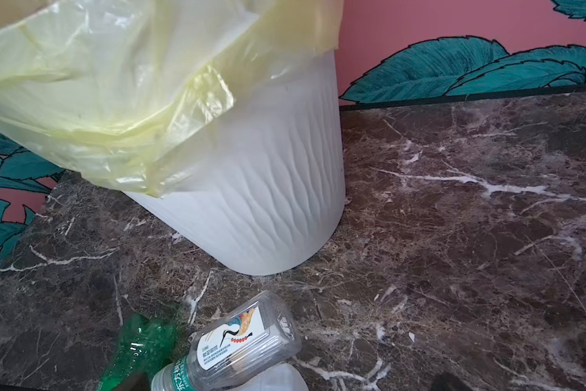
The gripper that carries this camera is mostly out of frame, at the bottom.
how much further forward from the jaw tips to the crane-pictured bottle at (x=253, y=338)
=> The crane-pictured bottle at (x=253, y=338): 131 mm.
Looking at the image, is the crane-pictured bottle at (x=253, y=338) situated on the gripper's left or right?
=> Left, that's it.
